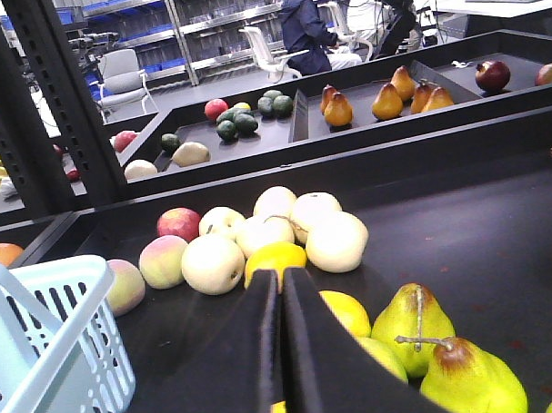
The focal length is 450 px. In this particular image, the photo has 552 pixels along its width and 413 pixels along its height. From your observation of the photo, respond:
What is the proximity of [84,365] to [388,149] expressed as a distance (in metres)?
0.587

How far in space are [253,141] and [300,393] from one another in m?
1.190

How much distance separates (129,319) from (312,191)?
379 millimetres

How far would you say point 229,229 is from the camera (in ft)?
2.269

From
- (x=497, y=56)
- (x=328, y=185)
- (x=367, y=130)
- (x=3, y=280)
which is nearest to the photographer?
(x=3, y=280)

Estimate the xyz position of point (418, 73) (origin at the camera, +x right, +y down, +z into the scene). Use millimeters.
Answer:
(449, -419, 1407)

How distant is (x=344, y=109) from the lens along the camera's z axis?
1150 millimetres

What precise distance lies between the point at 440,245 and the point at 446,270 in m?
0.060

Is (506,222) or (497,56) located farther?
(497,56)

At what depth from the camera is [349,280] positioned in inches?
23.15

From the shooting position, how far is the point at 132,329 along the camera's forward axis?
2.007ft

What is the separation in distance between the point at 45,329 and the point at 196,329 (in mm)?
171

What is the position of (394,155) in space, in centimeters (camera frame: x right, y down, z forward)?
(21.0, -9.1, 79.7)

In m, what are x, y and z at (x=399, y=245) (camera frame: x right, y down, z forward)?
(0.173, 0.055, 0.635)

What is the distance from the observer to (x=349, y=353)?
7.9 centimetres

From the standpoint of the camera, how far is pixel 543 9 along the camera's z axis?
1816 millimetres

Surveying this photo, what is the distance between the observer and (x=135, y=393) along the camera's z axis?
1.661 ft

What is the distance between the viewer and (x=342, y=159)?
800mm

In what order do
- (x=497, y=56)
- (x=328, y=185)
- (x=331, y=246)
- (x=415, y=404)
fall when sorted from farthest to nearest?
(x=497, y=56)
(x=328, y=185)
(x=331, y=246)
(x=415, y=404)

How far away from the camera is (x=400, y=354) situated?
401 mm

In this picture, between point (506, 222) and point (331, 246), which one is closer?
point (331, 246)

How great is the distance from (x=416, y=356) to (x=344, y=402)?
0.370 m

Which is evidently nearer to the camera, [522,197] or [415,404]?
[415,404]
